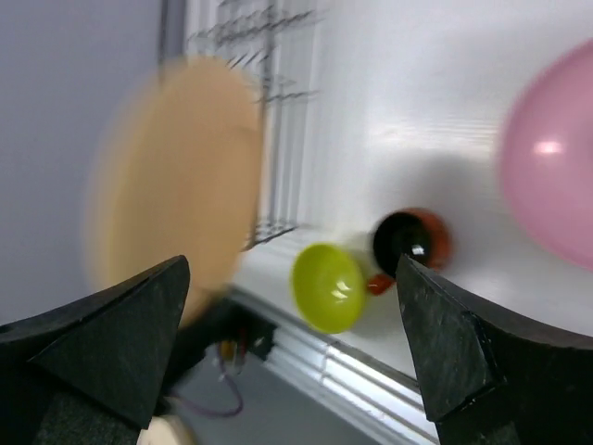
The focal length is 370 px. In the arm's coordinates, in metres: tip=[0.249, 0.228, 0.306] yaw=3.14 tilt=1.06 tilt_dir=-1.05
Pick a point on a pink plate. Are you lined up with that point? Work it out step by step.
Pink plate: pixel (547, 159)
Where the gripper would land if lowered straight down: (496, 235)
Gap right in the picture ≈ 0.045 m
Gap up in the picture ≈ 0.072 m
Picture right, in the arm's axes = (cos(yaw), sin(yaw)) = (cos(3.14), sin(3.14)) = (-1.000, 0.002)
Picture up, in the arm's axes = (-sin(yaw), cos(yaw)) = (-0.002, -1.000)
Move = gap right × picture right + gap up × picture up = 0.045 × (-1.000, 0.002) + 0.072 × (-0.002, -1.000) = (-0.045, -0.072) m
Target = tip + move = (0.249, 0.228) + (-0.045, -0.072) = (0.204, 0.156) m
Distance to move = √((-0.045)² + (-0.072)²) = 0.085 m
Lined up (within 0.02 m)? 0.085 ≥ 0.02, so no
